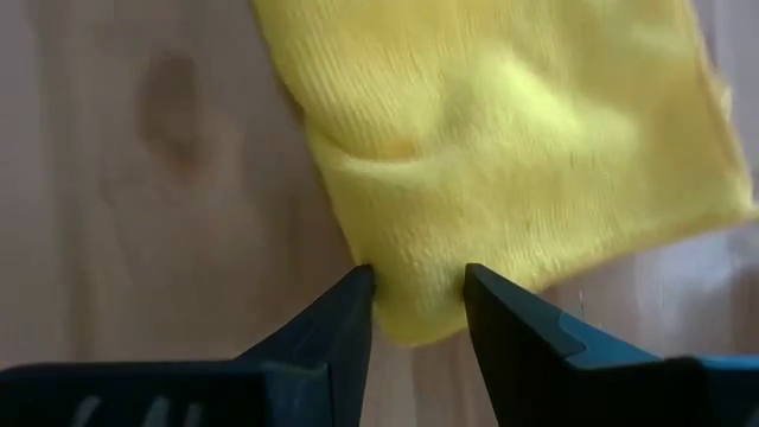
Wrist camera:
How far from the camera would you say the yellow towel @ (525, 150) is? Round it.
=> 12 cm
How much should the hand move in the plane perpendicular to the gripper's axis to point right at the yellow towel? Round it.
=> Right 3 cm; up 3 cm
